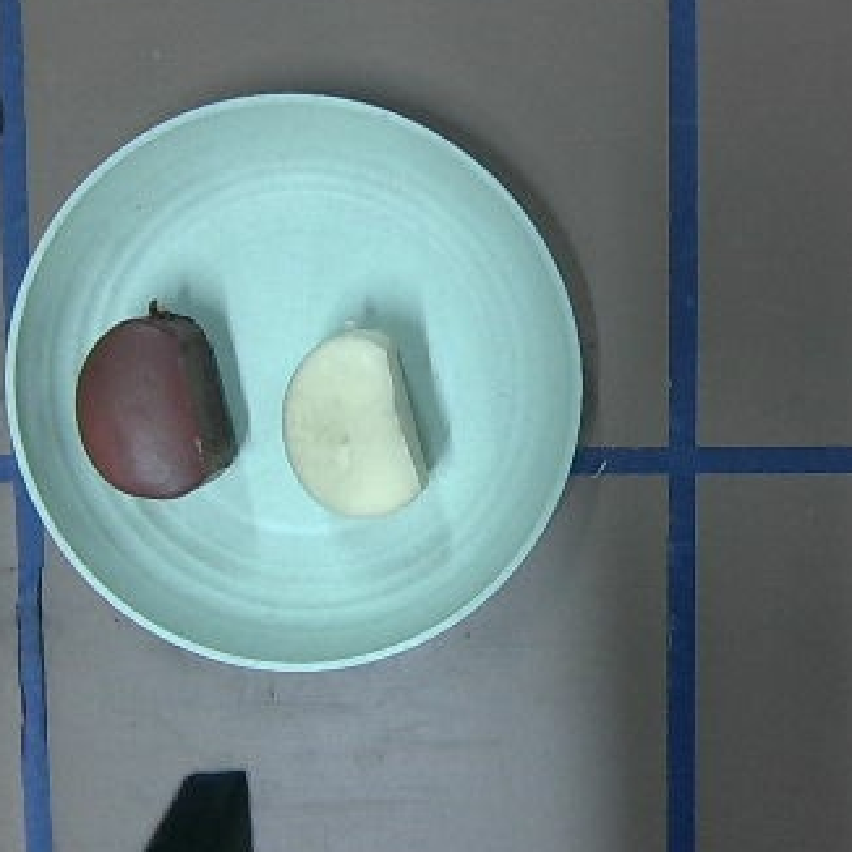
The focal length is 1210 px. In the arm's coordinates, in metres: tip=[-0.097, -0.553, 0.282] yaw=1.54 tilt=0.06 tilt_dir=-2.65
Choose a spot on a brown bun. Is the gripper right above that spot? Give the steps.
Brown bun: pixel (150, 406)
Where the gripper would land: (576, 475)
Offset right in the image ≈ -0.143 m
Offset up in the image ≈ 0.031 m
Image right, in the arm's axes = (cos(yaw), sin(yaw)) = (cos(1.54), sin(1.54)) = (0.031, 1.000)
Image up, in the arm's axes = (-sin(yaw), cos(yaw)) = (-1.000, 0.031)
Move = offset right · image right + offset up · image up = -0.143 · (0.031, 1.000) + 0.031 · (-1.000, 0.031) = (-0.035, -0.142) m
Target = tip + move = (-0.097, -0.553) + (-0.035, -0.142) = (-0.132, -0.695) m
Length of the move = √((-0.035)² + (-0.142)²) = 0.146 m
Lined up (within 0.02 m)? 0.146 ≥ 0.02, so no
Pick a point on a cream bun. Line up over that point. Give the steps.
Cream bun: pixel (356, 422)
Where the gripper would land: (576, 475)
Offset right in the image ≈ -0.074 m
Offset up in the image ≈ 0.025 m
Image right, in the arm's axes = (cos(yaw), sin(yaw)) = (cos(1.54), sin(1.54)) = (0.031, 1.000)
Image up, in the arm's axes = (-sin(yaw), cos(yaw)) = (-1.000, 0.031)
Move = offset right · image right + offset up · image up = -0.074 · (0.031, 1.000) + 0.025 · (-1.000, 0.031) = (-0.027, -0.073) m
Target = tip + move = (-0.097, -0.553) + (-0.027, -0.073) = (-0.124, -0.626) m
Length of the move = √((-0.027)² + (-0.073)²) = 0.078 m
Lined up already (within 0.02 m)? 0.078 ≥ 0.02, so no
